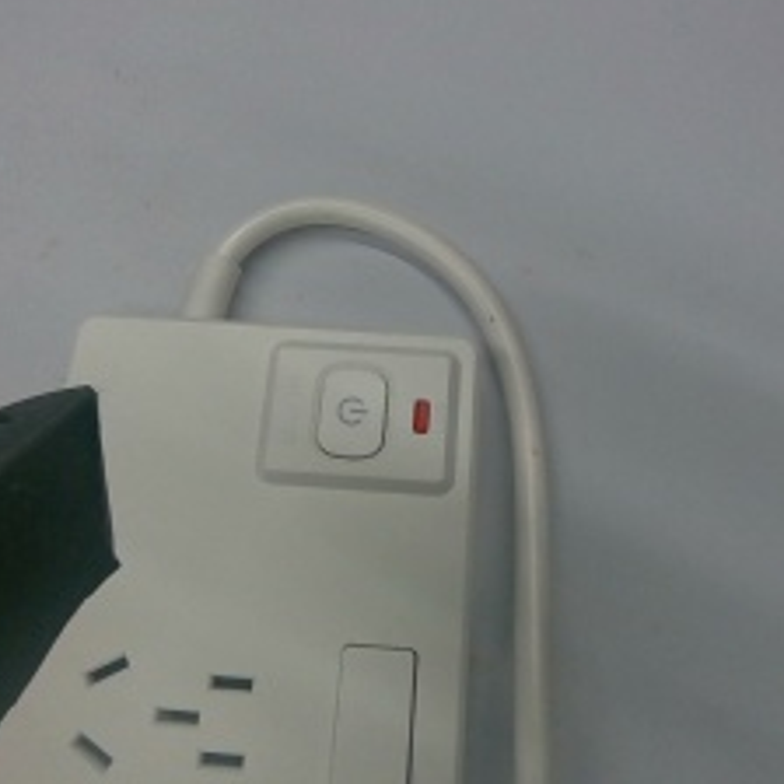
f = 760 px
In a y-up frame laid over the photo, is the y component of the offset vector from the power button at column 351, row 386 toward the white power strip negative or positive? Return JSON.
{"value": "negative"}
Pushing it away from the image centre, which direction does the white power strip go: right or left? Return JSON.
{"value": "left"}
